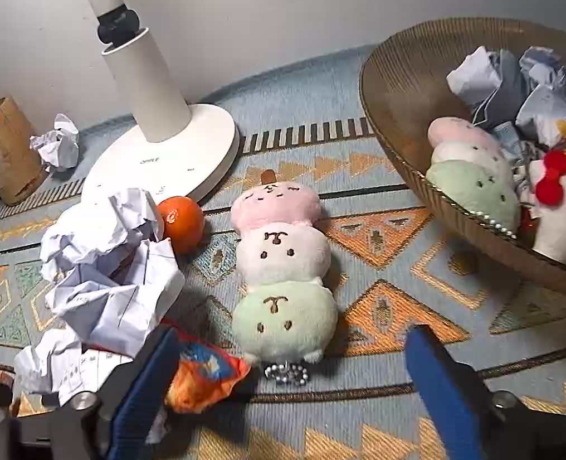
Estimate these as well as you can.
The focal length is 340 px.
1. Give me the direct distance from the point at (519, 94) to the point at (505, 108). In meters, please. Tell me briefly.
Straight line: 0.017 metres.
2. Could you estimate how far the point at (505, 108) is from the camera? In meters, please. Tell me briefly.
Roughly 0.201 metres.
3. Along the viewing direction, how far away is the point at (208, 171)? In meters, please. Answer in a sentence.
I'd say 0.252 metres.
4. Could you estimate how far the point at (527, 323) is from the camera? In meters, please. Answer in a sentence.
That's 0.143 metres.
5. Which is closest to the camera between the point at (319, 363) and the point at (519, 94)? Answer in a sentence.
The point at (319, 363) sits closer.
